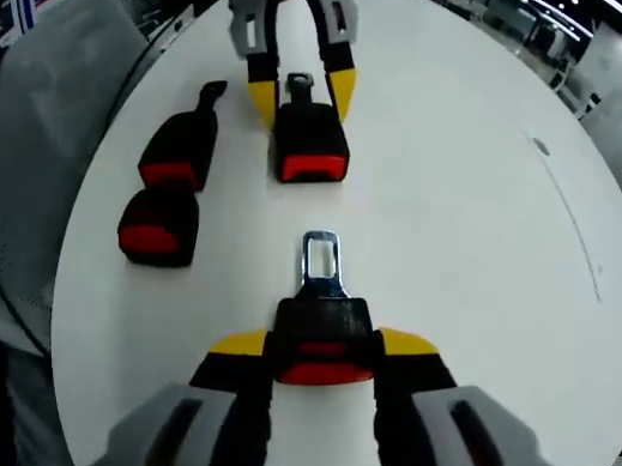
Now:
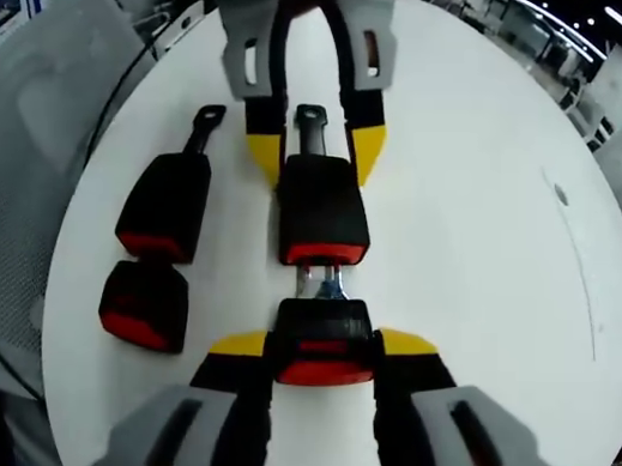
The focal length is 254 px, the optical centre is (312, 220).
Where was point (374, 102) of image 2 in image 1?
[344, 52]
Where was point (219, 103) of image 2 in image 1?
[221, 79]
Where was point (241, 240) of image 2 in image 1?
[245, 173]
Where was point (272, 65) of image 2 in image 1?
[267, 32]
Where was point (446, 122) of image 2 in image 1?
[423, 85]
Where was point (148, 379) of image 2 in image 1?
[157, 300]
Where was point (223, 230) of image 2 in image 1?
[229, 167]
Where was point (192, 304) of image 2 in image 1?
[202, 226]
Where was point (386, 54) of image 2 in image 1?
[350, 17]
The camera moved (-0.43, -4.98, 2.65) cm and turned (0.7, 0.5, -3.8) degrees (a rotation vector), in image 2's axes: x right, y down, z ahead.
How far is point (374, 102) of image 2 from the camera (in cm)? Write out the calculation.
In image 1: (344, 52)
Lens distortion: too large to triangulate
Depth ≈ 13.2 cm
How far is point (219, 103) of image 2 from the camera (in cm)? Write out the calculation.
In image 1: (221, 79)
Lens distortion: too large to triangulate
Depth ≈ 22.2 cm
